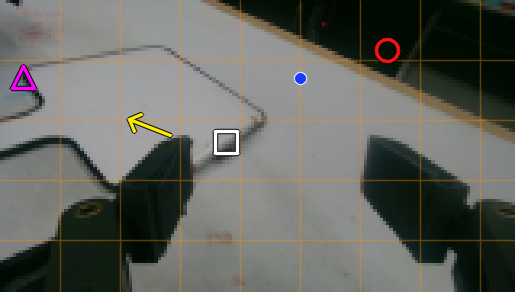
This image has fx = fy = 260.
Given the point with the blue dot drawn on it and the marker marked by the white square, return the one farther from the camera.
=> the point with the blue dot drawn on it
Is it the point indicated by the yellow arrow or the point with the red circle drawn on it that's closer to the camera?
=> the point indicated by the yellow arrow
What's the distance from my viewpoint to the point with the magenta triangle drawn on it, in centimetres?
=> 25.3 cm
